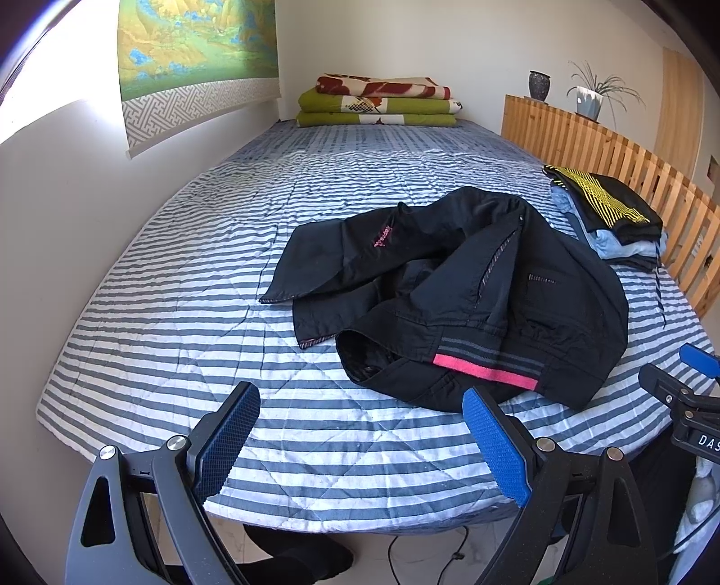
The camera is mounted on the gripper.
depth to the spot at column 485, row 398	3.9 in.
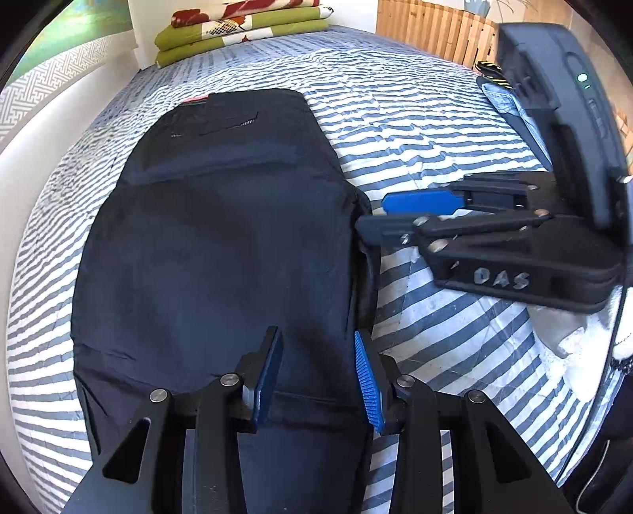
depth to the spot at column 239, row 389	2.8 in.
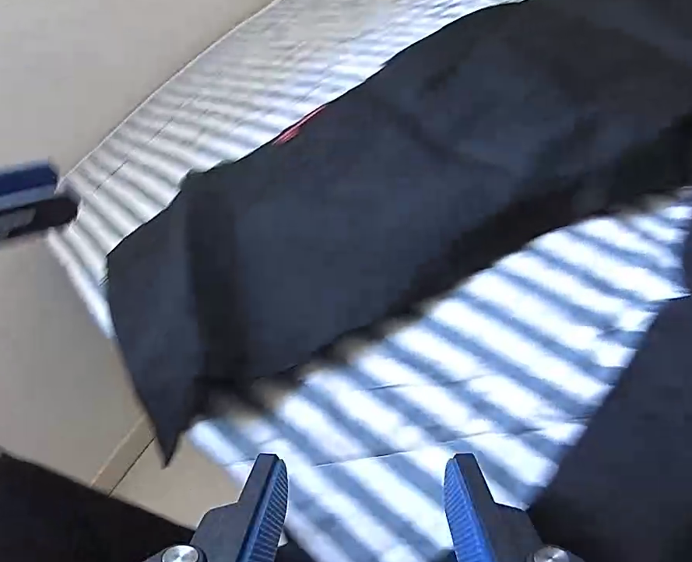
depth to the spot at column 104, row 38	21.7 in.
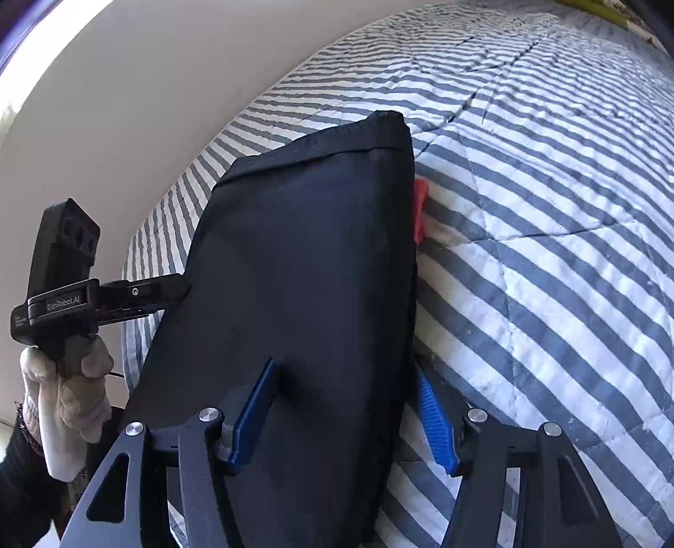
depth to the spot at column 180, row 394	5.9 in.
